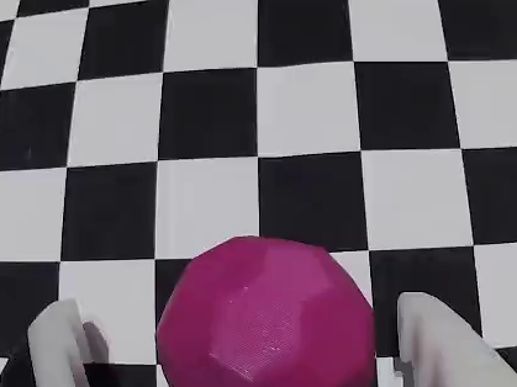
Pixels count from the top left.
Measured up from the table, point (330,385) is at 2.7 cm.
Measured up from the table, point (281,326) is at 3.0 cm.
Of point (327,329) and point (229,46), point (327,329) is higher.
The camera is 12.4 cm above the table.
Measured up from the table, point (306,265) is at 2.8 cm.
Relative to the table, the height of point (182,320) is 2.5 cm.
